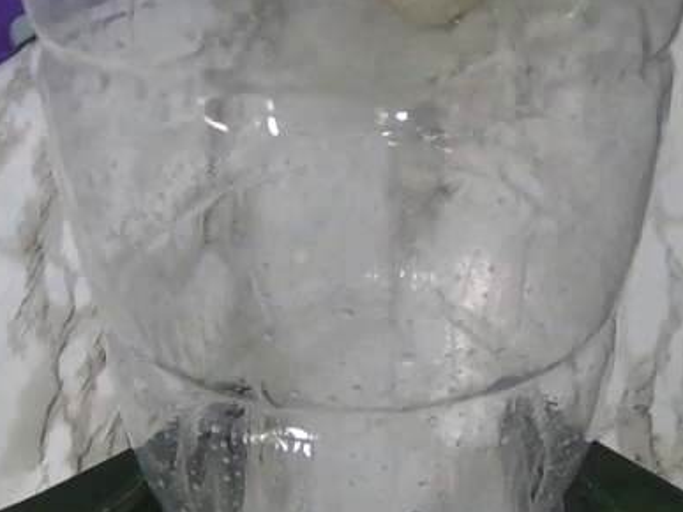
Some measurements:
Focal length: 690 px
> Depth to the surface at (18, 459), please.
322 millimetres
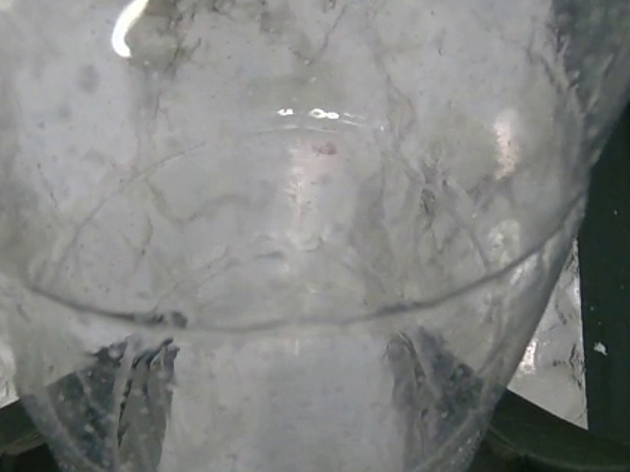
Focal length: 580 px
> Depth to the surface at (572, 389), please.
224 millimetres
